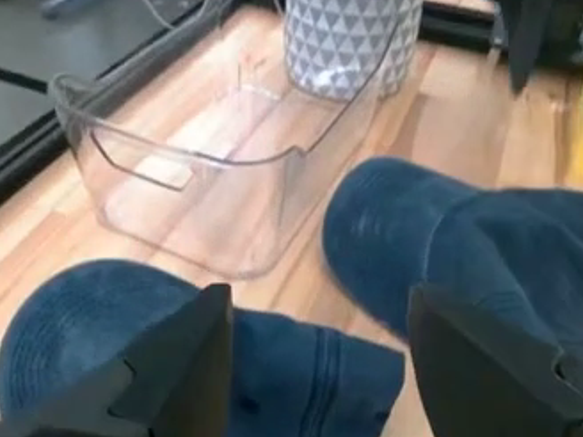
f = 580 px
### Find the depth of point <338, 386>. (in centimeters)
approx. 28.7cm

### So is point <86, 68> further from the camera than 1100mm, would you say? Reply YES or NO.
YES

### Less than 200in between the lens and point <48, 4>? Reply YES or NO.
YES

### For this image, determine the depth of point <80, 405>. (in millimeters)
approx. 62mm

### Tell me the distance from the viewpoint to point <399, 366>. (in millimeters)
approx. 294mm

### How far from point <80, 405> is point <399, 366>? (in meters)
approx. 0.250m

